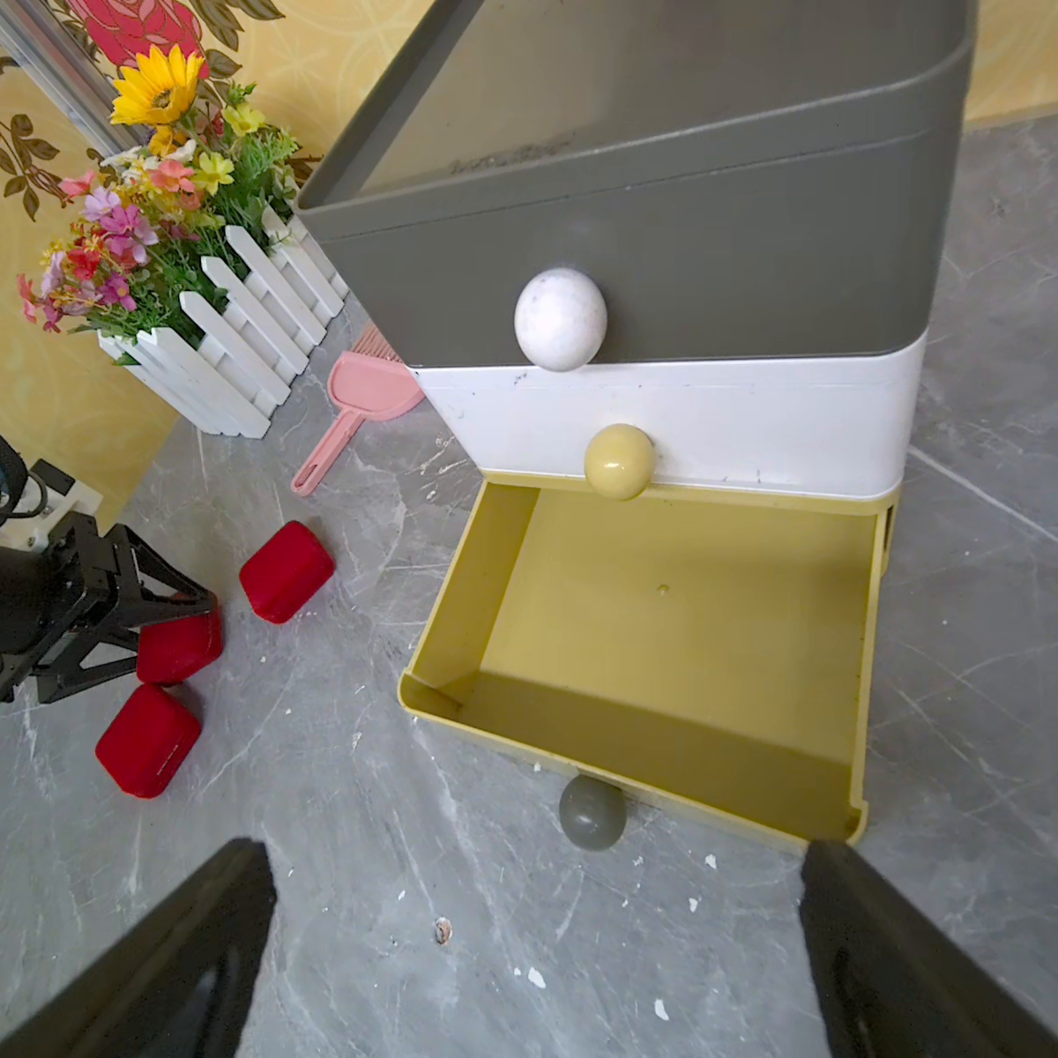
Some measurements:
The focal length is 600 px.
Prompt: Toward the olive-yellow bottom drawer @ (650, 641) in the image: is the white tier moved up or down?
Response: Down.

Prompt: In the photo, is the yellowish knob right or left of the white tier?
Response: Left.

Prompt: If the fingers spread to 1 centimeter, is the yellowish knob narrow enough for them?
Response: No.

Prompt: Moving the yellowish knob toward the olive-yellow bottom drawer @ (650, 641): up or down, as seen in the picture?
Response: Down.

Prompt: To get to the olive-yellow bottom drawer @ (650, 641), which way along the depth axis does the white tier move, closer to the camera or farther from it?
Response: Farther.

